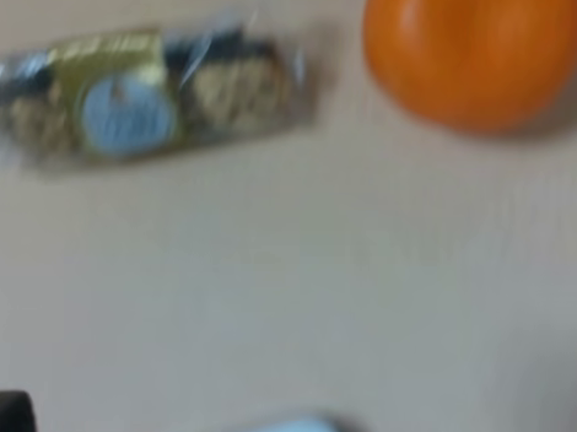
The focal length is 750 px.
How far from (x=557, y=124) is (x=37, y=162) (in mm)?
212

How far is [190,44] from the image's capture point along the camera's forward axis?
0.905 ft

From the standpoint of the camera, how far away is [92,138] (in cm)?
28.4

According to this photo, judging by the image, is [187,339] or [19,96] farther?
[187,339]

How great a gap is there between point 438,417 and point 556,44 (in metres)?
0.150

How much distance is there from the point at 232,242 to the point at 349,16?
0.336ft

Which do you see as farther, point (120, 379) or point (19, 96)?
point (120, 379)

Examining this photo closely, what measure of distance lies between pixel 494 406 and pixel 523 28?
0.484 feet

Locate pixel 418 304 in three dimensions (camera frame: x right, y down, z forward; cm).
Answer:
(5.2, 3.6, 30.1)

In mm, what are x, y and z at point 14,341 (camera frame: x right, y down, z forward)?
(-116, 53, 319)

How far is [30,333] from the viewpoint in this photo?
0.318 meters

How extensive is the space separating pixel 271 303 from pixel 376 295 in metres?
0.043

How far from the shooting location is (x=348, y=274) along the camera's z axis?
30.4cm

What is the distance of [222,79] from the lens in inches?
10.84

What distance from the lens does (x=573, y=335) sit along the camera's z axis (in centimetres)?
29.5

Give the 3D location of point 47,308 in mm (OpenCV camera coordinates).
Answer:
(-102, 39, 318)

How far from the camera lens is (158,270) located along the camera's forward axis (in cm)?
31.2

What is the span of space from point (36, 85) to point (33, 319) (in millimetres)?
101

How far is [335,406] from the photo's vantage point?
0.998 feet

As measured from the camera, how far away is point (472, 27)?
0.245 m
